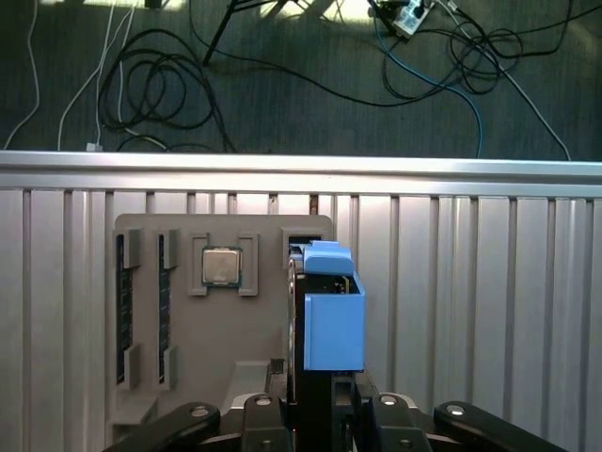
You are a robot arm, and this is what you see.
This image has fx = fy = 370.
* **point-to-point distance the point at (459,98)–the point at (539,132) (cm):** 29
* **point-to-point distance the point at (482,383)–the point at (517,281) (cm):** 11
* **point-to-point distance the point at (343,114)–the point at (187,139) (cm):** 51
* **the point at (539,132) compared to the point at (517,281), nearer:** point at (517,281)
* **range to the point at (459,98) (cm):** 121
* **the point at (187,139) camera range (cm):** 119
